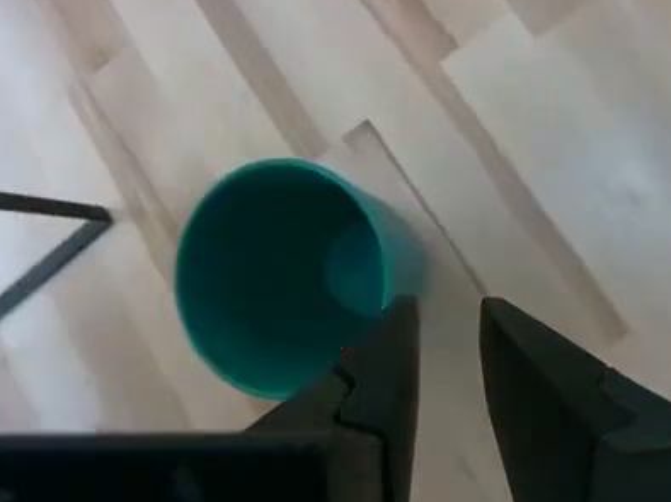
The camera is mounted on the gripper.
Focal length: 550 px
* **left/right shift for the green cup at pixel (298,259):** 59 mm left.
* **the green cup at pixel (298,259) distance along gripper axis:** 144 mm.
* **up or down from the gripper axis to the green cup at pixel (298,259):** Down.
